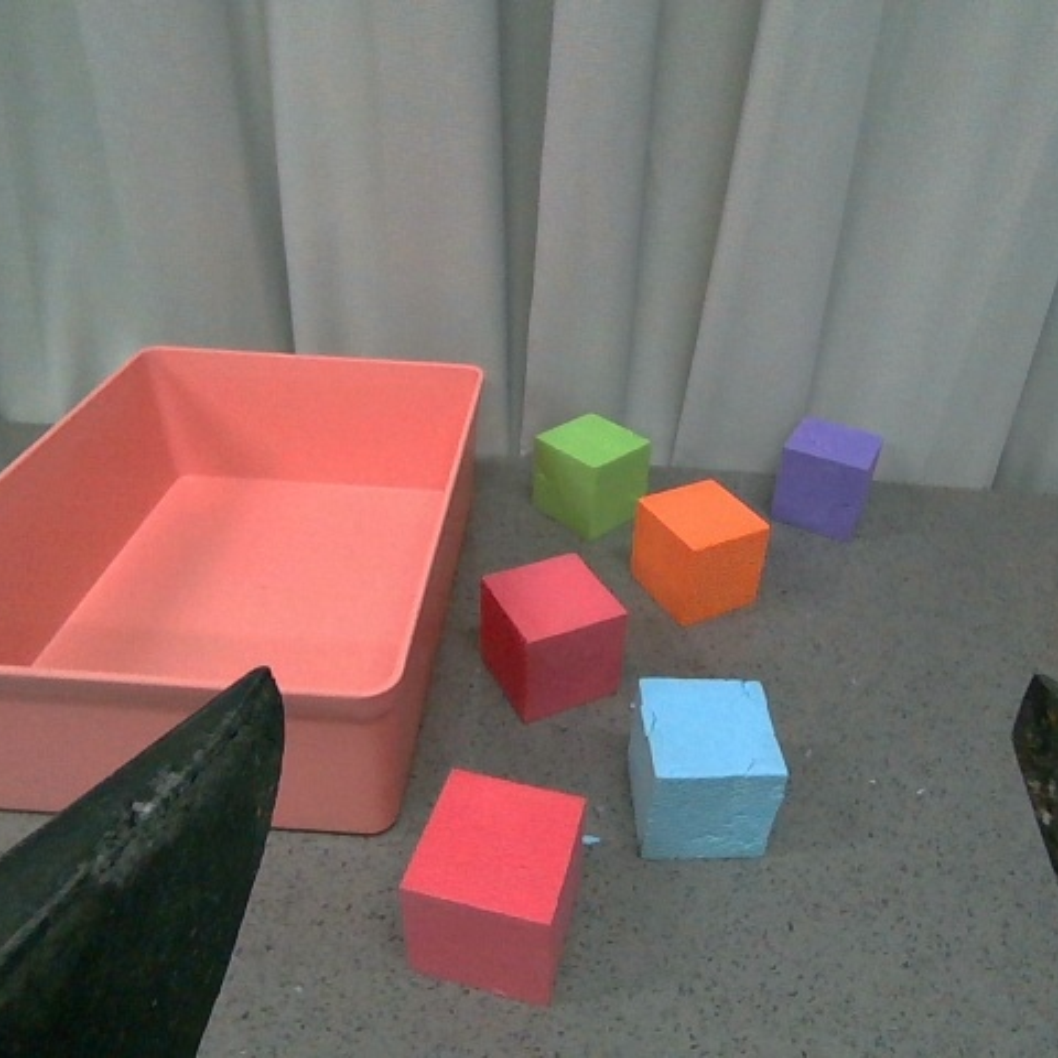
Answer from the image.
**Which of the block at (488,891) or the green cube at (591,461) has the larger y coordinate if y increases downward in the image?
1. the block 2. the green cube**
1. the block

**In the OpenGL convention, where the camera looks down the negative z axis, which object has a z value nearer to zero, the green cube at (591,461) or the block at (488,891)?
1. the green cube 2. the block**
2. the block

